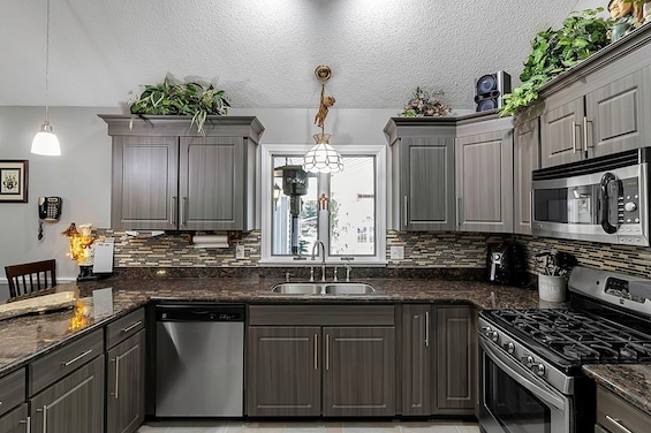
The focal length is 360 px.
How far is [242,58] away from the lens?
2.84 m

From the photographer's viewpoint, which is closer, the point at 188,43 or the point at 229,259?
the point at 188,43

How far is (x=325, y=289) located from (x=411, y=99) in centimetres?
178

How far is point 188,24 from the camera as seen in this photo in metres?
2.62

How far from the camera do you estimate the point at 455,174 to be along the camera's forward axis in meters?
2.85

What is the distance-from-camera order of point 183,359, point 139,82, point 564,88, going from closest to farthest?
point 564,88 < point 183,359 < point 139,82

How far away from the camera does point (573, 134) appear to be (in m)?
1.89

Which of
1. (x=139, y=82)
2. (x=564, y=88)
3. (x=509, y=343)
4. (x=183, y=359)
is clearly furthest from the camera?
(x=139, y=82)

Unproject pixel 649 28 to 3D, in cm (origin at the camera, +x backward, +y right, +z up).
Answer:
(-143, 129, 75)

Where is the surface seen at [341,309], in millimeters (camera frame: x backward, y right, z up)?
(-2479, 111, -639)

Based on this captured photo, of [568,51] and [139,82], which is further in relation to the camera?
[139,82]

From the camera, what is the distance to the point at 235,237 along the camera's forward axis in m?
3.22

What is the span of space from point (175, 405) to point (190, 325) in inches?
22.0

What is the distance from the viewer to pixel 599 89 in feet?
5.68

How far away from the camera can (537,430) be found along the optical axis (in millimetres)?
1477

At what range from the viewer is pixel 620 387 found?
3.72 feet

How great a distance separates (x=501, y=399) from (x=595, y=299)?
2.54 feet

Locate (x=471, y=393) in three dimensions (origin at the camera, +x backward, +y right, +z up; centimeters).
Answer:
(-248, 101, -122)

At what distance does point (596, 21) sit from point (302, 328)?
2.50 metres

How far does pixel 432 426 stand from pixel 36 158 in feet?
12.8

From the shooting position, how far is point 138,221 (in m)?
2.86

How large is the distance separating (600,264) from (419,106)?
167 centimetres
